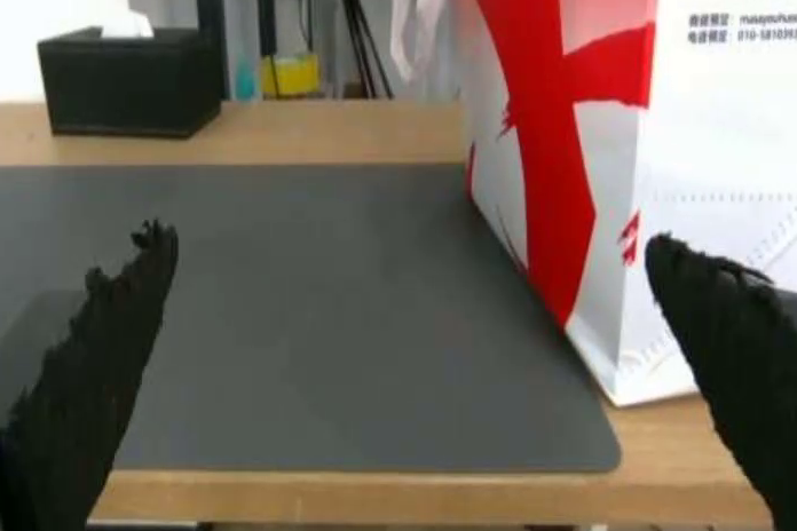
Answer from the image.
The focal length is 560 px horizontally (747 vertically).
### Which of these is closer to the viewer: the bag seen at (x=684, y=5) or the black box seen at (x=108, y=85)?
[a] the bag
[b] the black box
a

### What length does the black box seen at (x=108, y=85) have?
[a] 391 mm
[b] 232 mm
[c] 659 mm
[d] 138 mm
b

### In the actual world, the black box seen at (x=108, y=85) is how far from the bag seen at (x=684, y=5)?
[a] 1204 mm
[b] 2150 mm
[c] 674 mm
c

